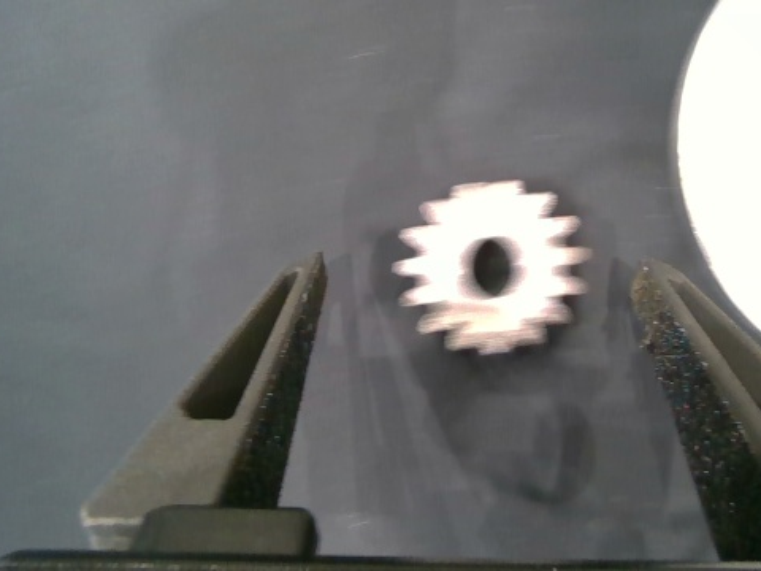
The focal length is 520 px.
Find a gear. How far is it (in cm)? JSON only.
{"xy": [490, 219], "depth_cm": 13.8}
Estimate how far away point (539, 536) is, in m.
0.158
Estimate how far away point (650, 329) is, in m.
0.114
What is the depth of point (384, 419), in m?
0.156
